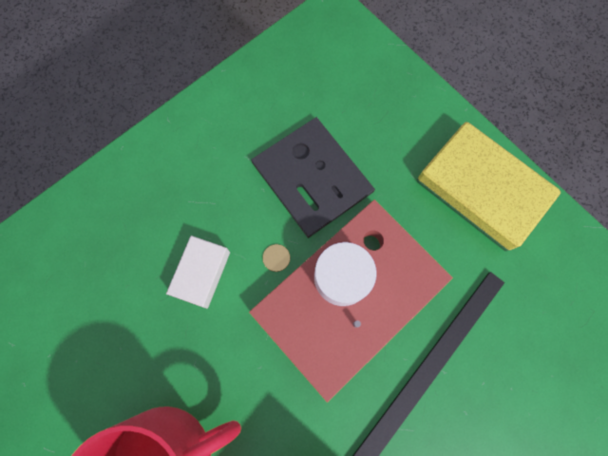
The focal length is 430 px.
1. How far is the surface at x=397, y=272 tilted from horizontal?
approximately 0 degrees
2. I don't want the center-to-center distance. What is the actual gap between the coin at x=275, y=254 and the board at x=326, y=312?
approximately 1.0 centimetres
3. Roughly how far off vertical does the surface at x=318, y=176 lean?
approximately 90 degrees
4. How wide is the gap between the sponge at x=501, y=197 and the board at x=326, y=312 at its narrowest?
approximately 5.0 centimetres
